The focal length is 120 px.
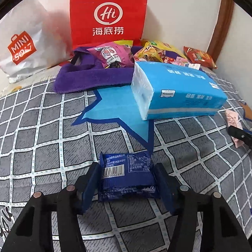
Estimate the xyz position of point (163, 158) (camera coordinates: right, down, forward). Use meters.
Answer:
(0.045, 0.038, 0.133)

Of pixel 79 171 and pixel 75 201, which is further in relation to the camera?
pixel 79 171

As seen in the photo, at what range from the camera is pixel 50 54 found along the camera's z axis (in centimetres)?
26.0

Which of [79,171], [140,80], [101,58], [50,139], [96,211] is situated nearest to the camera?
[96,211]

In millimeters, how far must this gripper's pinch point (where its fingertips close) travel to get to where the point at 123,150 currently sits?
17

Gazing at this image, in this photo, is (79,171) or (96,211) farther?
(79,171)

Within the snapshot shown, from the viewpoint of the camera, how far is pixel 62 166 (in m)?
0.115

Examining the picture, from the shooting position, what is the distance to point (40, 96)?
0.601 ft

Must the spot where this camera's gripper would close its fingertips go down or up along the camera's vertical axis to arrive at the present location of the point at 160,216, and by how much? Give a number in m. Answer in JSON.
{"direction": "down", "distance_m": 0.040}

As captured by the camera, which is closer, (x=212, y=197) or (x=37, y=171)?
(x=212, y=197)

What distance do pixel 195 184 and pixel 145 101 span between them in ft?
0.393

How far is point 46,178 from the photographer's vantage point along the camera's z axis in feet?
0.332

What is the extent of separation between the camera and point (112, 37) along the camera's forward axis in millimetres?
300

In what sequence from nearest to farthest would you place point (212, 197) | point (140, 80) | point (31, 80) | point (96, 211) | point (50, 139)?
point (212, 197) < point (96, 211) < point (50, 139) < point (140, 80) < point (31, 80)

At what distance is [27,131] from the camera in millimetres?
138

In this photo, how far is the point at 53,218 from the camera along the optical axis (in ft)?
0.240

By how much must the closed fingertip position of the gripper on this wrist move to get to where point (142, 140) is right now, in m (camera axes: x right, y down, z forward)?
(0.020, -0.026, 0.019)

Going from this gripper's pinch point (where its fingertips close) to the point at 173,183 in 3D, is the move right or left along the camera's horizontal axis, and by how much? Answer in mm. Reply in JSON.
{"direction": "right", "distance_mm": 35}

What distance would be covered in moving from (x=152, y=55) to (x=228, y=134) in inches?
8.93

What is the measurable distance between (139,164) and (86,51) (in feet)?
1.107

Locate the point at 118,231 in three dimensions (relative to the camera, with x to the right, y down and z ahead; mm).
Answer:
(-7, 93, 75)

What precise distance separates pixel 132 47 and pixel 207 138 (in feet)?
1.118

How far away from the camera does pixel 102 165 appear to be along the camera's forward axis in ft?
0.364

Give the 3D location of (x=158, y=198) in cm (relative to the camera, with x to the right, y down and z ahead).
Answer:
(3.2, 6.9, 9.6)

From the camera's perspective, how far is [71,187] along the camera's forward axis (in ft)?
0.229

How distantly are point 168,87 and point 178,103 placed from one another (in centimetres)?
3.1

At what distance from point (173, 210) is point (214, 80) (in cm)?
44.7
